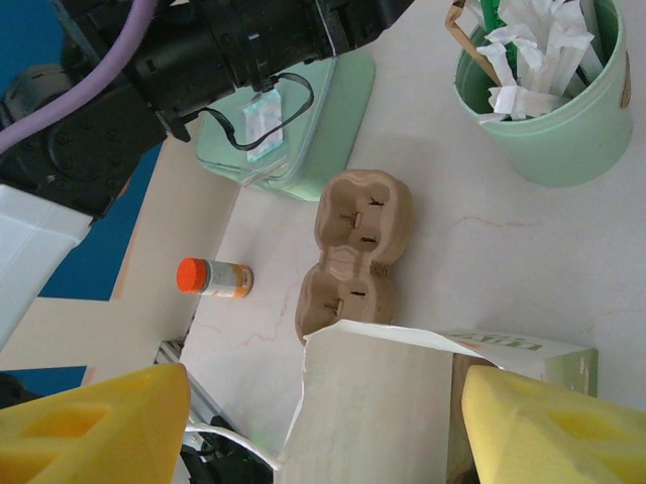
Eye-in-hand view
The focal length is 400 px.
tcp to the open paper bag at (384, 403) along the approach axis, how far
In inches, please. 5.6
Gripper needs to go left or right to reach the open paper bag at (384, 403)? right
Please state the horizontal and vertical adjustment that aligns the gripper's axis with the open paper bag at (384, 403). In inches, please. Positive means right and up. 1.8, -6.7
